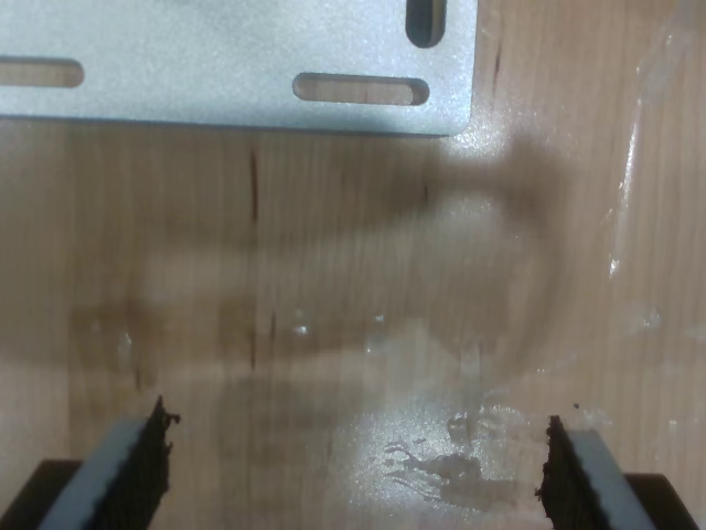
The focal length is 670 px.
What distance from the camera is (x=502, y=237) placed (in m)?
0.169

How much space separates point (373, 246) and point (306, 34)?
52mm

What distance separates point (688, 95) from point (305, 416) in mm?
125

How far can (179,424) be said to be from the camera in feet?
0.547

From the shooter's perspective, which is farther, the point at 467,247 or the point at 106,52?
the point at 467,247

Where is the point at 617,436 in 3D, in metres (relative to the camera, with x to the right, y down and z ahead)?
(0.068, 0.046, 0.181)

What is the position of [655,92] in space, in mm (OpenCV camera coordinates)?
(73, -42, 168)

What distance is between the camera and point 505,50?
16.2 cm

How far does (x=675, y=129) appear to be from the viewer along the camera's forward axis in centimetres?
17.0

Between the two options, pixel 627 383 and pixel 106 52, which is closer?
pixel 106 52

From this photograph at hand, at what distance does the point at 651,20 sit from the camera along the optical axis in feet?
0.542

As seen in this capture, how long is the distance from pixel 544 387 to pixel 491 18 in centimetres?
9.3

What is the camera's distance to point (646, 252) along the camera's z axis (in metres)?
0.174

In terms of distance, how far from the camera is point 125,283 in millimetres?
160

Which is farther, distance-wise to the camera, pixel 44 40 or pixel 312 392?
pixel 312 392

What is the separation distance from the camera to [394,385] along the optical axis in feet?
0.562

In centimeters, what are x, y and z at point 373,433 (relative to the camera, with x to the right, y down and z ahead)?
(0.3, 4.4, 17.3)

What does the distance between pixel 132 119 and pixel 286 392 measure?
2.92 inches

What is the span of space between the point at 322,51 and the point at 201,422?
0.307ft

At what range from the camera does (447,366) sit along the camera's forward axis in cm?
17.2

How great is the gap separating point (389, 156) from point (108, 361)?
84mm
